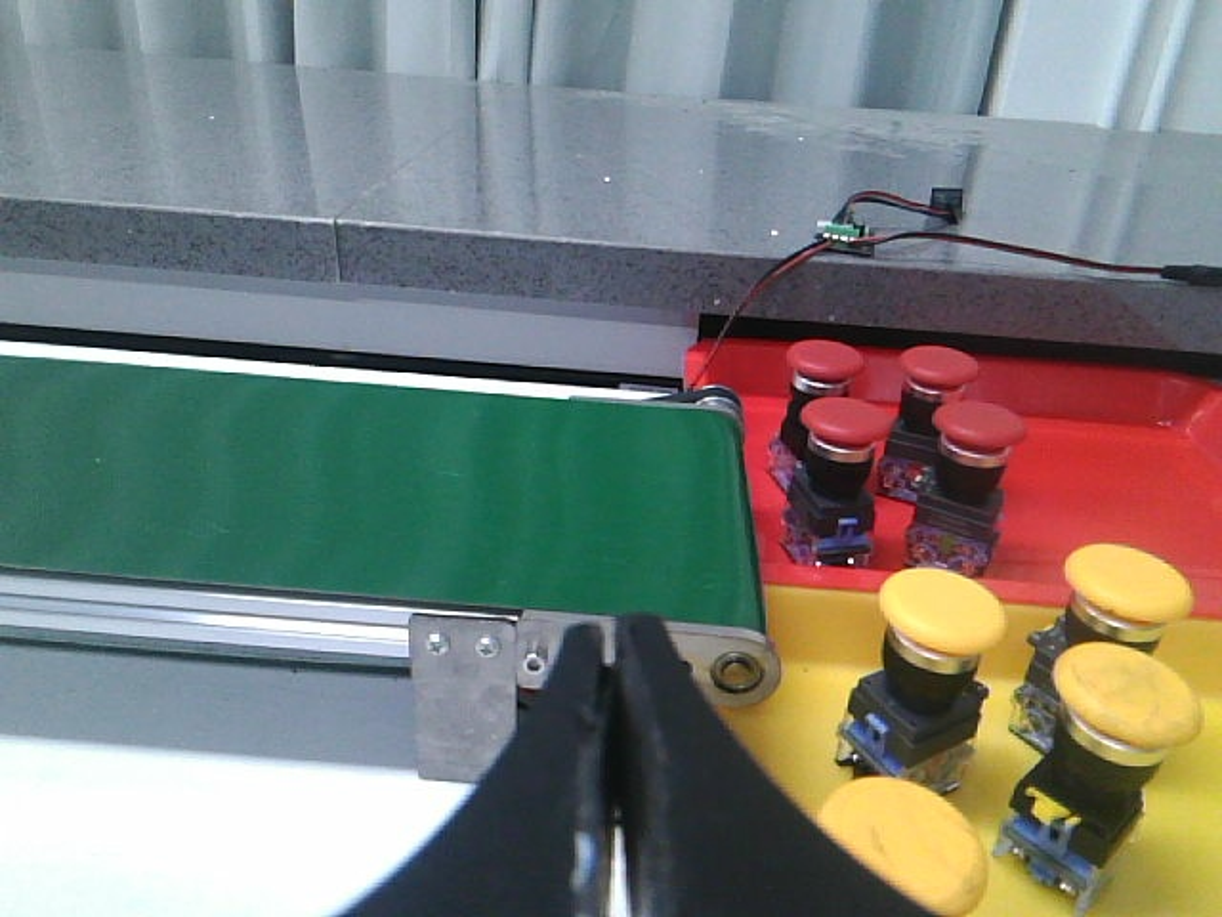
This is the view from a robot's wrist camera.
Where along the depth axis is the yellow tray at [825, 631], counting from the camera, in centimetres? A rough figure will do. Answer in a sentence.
Relative to the camera, the yellow tray at [825, 631] sits at a depth of 38 centimetres.
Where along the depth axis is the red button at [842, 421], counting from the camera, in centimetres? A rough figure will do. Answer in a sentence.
Relative to the camera, the red button at [842, 421] sits at a depth of 40 centimetres.
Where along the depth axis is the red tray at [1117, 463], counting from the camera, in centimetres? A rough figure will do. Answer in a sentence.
Relative to the camera, the red tray at [1117, 463] sits at a depth of 54 centimetres.
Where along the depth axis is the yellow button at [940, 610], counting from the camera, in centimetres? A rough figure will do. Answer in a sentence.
Relative to the camera, the yellow button at [940, 610] sits at a depth of 29 centimetres.
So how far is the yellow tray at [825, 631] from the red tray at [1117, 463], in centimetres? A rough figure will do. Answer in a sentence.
A string stretched from the yellow tray at [825, 631] to the red tray at [1117, 463] would measure 27 centimetres.
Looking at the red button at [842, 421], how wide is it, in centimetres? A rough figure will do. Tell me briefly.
Edge to edge, the red button at [842, 421] spans 4 centimetres.
